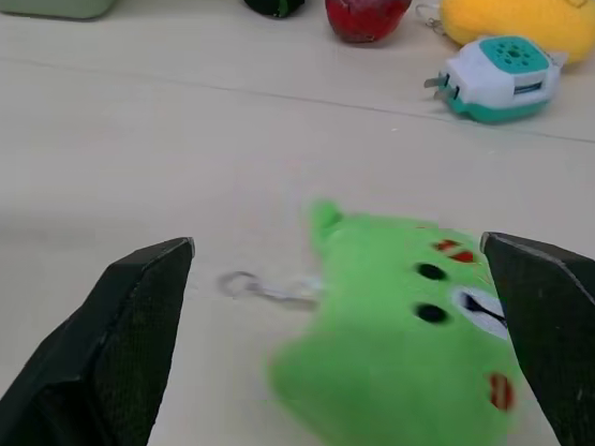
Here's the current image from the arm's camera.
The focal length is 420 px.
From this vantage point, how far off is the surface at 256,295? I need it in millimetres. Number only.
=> 180
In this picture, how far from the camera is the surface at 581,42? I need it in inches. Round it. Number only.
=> 12
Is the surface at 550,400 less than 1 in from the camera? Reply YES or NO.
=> NO
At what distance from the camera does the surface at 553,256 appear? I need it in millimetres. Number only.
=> 79
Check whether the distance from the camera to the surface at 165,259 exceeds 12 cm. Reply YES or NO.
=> NO
